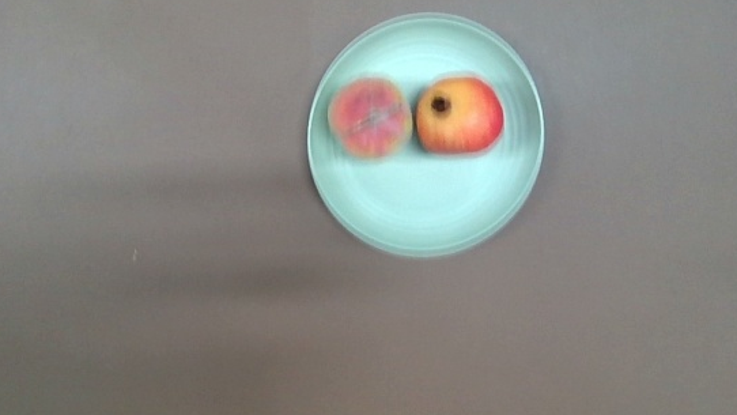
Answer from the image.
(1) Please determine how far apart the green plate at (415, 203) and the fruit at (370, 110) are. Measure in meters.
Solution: 0.12 meters
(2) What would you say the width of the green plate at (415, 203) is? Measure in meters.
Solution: 0.23 meters
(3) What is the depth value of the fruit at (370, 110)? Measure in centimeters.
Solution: 45 centimeters
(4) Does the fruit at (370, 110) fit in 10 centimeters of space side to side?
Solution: yep
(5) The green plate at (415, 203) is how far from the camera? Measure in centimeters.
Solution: 54 centimeters
